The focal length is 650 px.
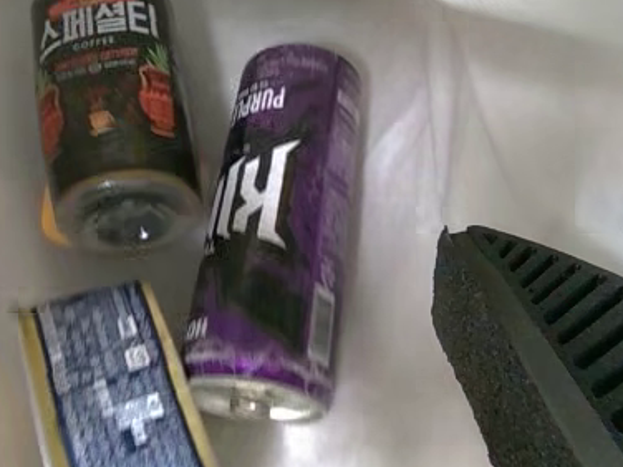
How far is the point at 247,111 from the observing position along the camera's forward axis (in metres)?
0.269

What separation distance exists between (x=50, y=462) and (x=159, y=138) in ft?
0.410

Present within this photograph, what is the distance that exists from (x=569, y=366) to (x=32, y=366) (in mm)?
179

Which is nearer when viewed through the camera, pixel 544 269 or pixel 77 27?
pixel 544 269

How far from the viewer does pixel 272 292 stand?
22.9cm

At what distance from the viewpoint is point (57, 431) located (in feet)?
0.653

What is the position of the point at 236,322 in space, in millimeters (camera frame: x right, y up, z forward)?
(-26, -30, 224)

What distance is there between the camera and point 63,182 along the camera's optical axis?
0.244 metres

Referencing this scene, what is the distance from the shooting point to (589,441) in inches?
2.75

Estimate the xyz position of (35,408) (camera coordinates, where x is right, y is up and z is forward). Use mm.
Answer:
(-88, -56, 202)

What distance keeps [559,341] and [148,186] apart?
19.0 centimetres

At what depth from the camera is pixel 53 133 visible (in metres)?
0.253

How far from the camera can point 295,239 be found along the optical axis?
0.240 meters

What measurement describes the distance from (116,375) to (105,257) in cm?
7.0

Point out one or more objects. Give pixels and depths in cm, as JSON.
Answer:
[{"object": "purple can", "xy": [280, 234], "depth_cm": 23.8}, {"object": "SPAM tin", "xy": [123, 421], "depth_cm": 20.7}, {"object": "dark bottle", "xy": [116, 93], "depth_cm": 25.5}]

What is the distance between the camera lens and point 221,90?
321mm

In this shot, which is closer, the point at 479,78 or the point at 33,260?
the point at 33,260

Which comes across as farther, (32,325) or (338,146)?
(338,146)
